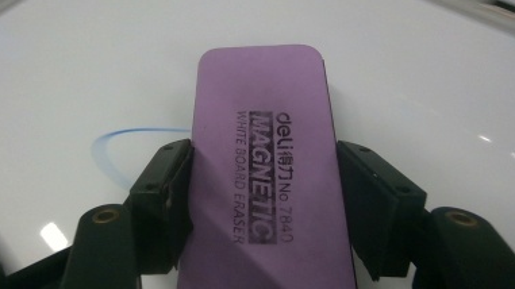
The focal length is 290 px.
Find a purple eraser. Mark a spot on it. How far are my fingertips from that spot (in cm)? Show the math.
Where the fingertips would meet: pixel (256, 165), depth ~ 11.2 cm
Purple eraser: pixel (266, 259), depth ~ 7.6 cm
Forward = object depth - fingertip depth = 7.6 - 11.2 = -3.6 cm
Right of the fingertips ~ 0.0 cm
Down from the fingertips ~ 2.2 cm
Total distance = sqrt(forward**2 + right**2 + down**2) = sqrt((-3.6)**2 + 0.0**2 + 2.2**2) = 4.2 cm
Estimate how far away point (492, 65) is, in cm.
14.1
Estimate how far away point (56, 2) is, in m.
0.189
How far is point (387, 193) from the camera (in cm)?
6.6
